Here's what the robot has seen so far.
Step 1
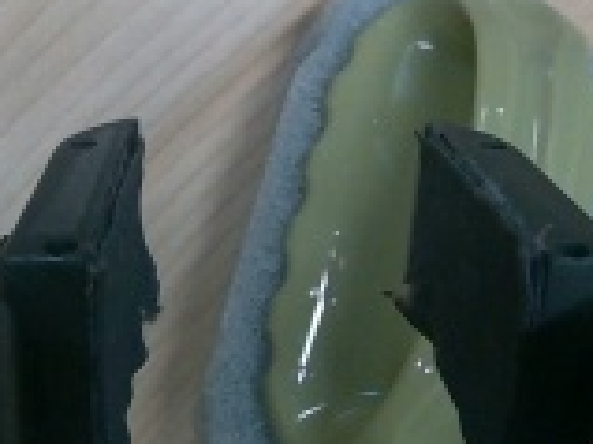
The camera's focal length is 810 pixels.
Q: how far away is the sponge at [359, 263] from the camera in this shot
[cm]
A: roughly 16.3 centimetres
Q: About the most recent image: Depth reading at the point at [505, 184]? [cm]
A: roughly 9.2 centimetres
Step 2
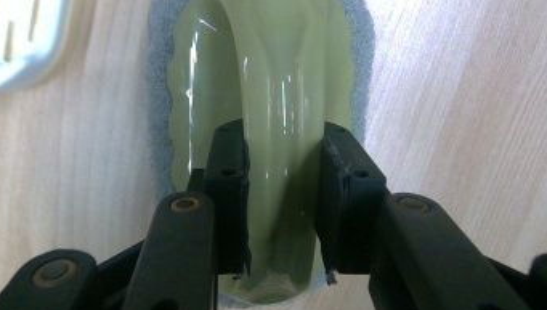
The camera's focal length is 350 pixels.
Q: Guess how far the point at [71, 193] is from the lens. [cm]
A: roughly 16.6 centimetres
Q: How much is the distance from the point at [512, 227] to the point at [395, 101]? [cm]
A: roughly 8.4 centimetres
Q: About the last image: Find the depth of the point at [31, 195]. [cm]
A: roughly 16.5 centimetres
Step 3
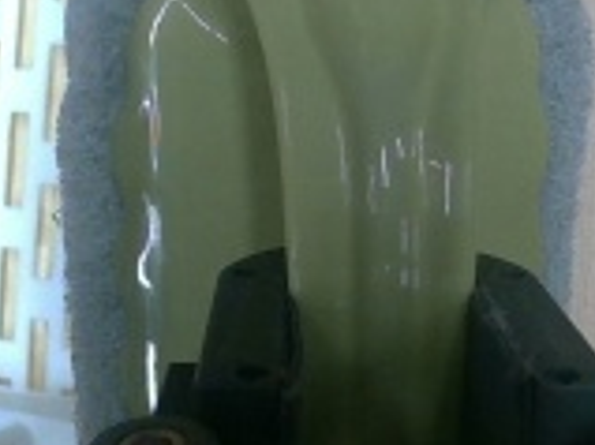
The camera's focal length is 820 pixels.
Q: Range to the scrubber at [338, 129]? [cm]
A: roughly 9.4 centimetres
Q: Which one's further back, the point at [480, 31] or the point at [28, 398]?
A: the point at [28, 398]
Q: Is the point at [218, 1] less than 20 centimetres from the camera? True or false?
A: true
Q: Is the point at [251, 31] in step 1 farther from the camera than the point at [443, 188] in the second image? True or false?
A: true
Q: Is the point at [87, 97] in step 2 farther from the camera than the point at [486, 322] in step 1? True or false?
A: true
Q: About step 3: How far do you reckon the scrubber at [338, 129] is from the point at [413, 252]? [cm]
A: roughly 1.6 centimetres
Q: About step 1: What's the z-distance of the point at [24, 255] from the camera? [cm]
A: roughly 7.5 centimetres
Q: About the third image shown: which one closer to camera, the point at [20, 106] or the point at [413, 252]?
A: the point at [413, 252]
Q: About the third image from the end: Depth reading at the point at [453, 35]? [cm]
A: roughly 17.0 centimetres
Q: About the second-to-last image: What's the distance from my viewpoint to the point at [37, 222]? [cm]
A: roughly 16.9 centimetres
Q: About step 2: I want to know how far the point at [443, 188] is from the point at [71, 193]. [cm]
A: roughly 17.9 centimetres
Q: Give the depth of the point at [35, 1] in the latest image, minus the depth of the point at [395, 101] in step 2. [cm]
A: 3.2 centimetres
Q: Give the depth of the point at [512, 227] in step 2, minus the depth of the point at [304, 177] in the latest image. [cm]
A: 8.2 centimetres
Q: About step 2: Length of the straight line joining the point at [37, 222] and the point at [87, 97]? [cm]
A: roughly 7.1 centimetres
